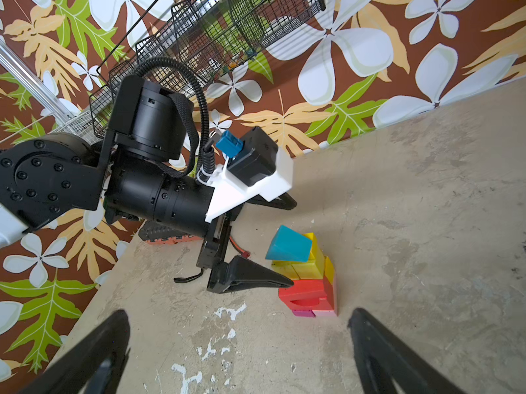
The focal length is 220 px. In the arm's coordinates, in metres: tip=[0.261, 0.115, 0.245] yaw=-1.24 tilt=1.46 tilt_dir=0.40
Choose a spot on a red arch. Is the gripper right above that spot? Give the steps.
Red arch: at (303, 294)
Spot straight below the gripper: below the image
Error right in the image ≈ -0.009 m
Error up in the image ≈ 0.114 m
Image right, in the arm's axes = (cos(yaw), sin(yaw)) = (cos(-1.24), sin(-1.24)) = (0.325, -0.946)
Image up, in the arm's axes = (-sin(yaw), cos(yaw)) = (0.946, 0.325)
Move = error right × image right + error up × image up = -0.009 × (0.325, -0.946) + 0.114 × (0.946, 0.325) = (0.105, 0.046) m
New position = tip + move = (0.261, 0.115) + (0.105, 0.046) = (0.366, 0.161) m
Distance to move = √(0.105² + 0.046²) = 0.115 m
Lined up (within 0.02 m)? 0.115 ≥ 0.02, so no
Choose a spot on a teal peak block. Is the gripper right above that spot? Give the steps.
Teal peak block: at (290, 246)
Spot straight below the gripper: below the image
Error right in the image ≈ 0.004 m
Error up in the image ≈ 0.134 m
Image right, in the arm's axes = (cos(yaw), sin(yaw)) = (cos(-1.24), sin(-1.24)) = (0.325, -0.946)
Image up, in the arm's axes = (-sin(yaw), cos(yaw)) = (0.946, 0.325)
Move = error right × image right + error up × image up = 0.004 × (0.325, -0.946) + 0.134 × (0.946, 0.325) = (0.128, 0.040) m
New position = tip + move = (0.261, 0.115) + (0.128, 0.040) = (0.389, 0.155) m
Distance to move = √(0.128² + 0.040²) = 0.134 m
Lined up (within 0.02 m)? 0.134 ≥ 0.02, so no
